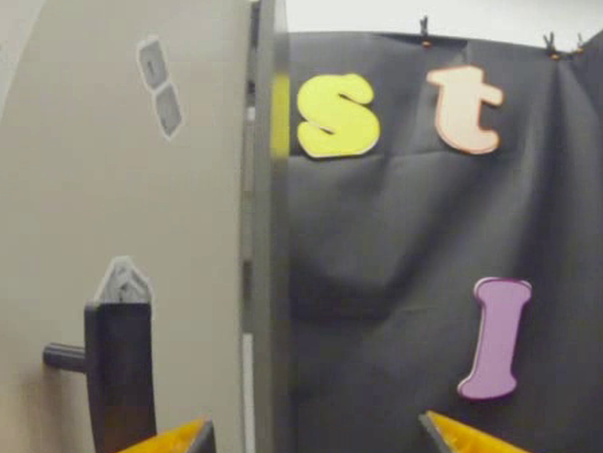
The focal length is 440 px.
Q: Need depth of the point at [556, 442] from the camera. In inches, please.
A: 28.8 in.
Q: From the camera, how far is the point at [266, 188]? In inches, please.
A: 13.3 in.
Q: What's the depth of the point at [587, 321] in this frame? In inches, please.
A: 30.2 in.
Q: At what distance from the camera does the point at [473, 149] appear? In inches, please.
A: 34.8 in.
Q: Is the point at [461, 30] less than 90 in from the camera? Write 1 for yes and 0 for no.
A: 1
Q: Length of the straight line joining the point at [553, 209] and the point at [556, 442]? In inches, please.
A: 23.8 in.
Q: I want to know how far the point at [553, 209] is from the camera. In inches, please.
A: 32.9 in.
